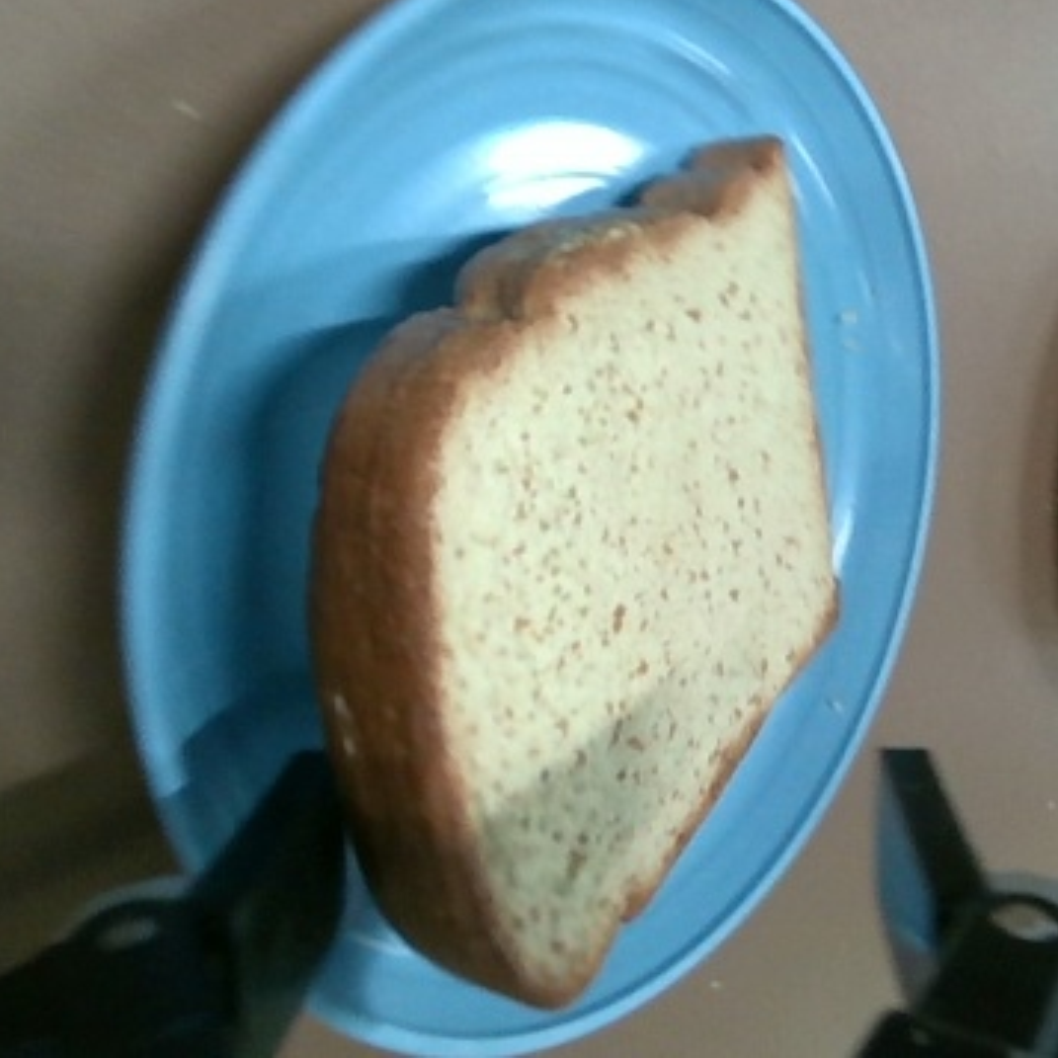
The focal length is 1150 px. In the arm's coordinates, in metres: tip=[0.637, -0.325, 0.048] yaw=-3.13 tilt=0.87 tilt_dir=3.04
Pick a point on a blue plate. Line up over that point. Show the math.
Blue plate: pixel (549, 72)
Going straight down, the gripper lands at: (616, 793)
Gap right in the picture ≈ 0.035 m (as if seen from straight overhead; perspective puts the point's pixel left of the landing spot)
Gap up in the picture ≈ 0.105 m
Picture right, in the arm's axes = (cos(yaw), sin(yaw)) = (cos(-3.13), sin(-3.13)) = (-1.000, -0.012)
Picture up, in the arm's axes = (-sin(yaw), cos(yaw)) = (0.012, -1.000)
Move = gap right × picture right + gap up × picture up = 0.035 × (-1.000, -0.012) + 0.105 × (0.012, -1.000) = (-0.034, -0.105) m
Target = tip + move = (0.637, -0.325) + (-0.034, -0.105) = (0.603, -0.430) m
Distance to move = √((-0.034)² + (-0.105)²) = 0.110 m
Lined up before the move (within 0.02 m)? 0.110 ≥ 0.02, so no
